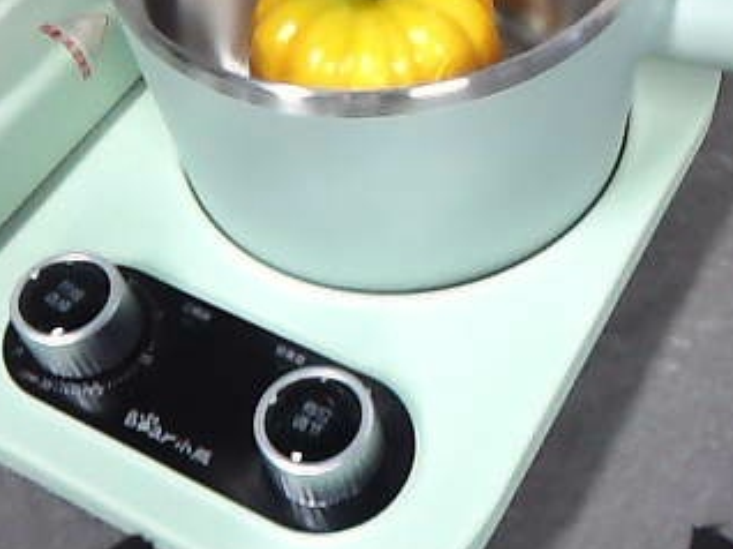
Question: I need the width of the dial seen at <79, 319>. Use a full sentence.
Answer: A gripper closing on the dial seen at <79, 319> needs an opening of about 1.3 inches.

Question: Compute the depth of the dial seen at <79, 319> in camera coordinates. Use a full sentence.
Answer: Looking through the camera, the dial seen at <79, 319> is about 11.7 inches away.

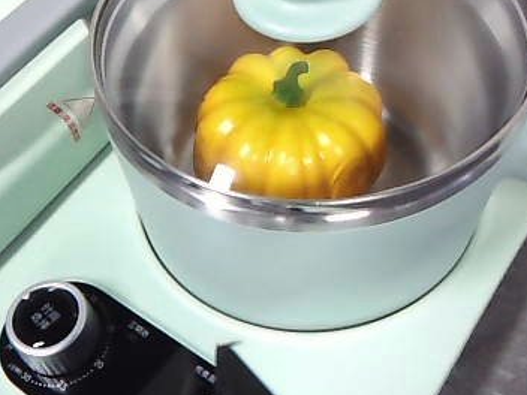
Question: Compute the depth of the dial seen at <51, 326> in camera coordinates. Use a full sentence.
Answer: Looking through the camera, the dial seen at <51, 326> is about 10.3 inches away.

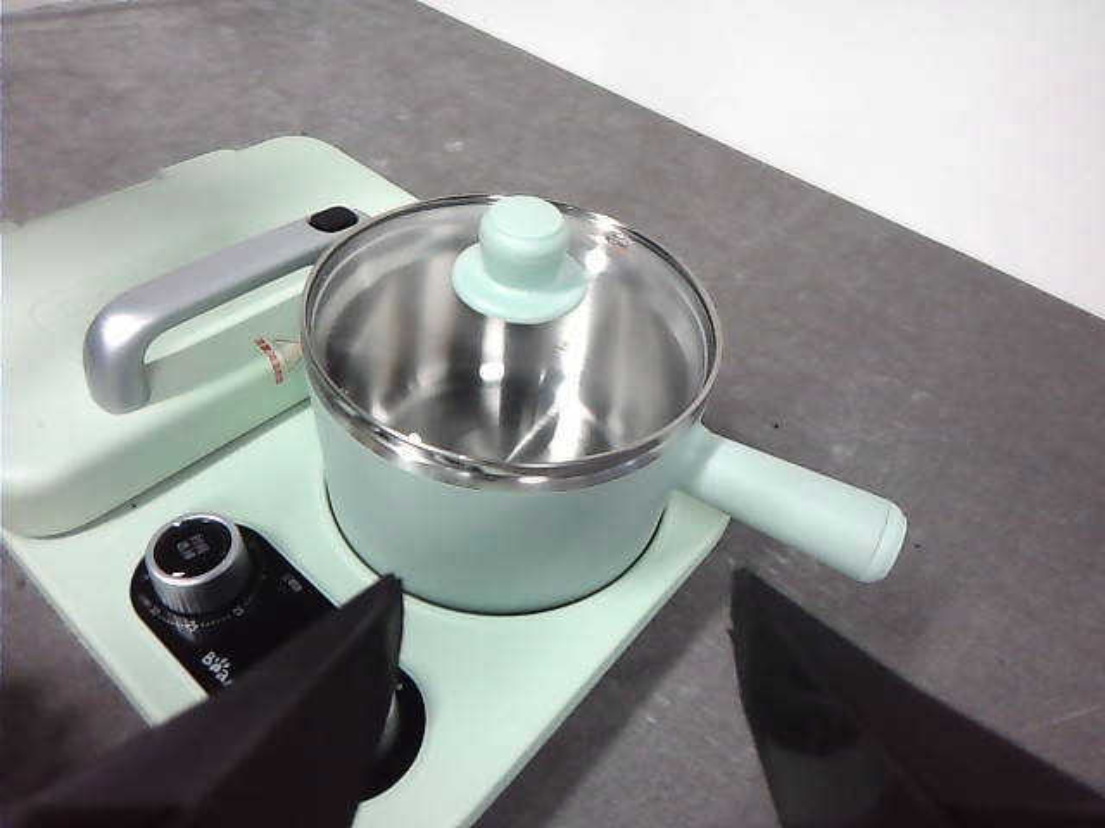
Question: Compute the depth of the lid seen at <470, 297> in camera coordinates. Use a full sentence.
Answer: Looking through the camera, the lid seen at <470, 297> is about 10.8 inches away.

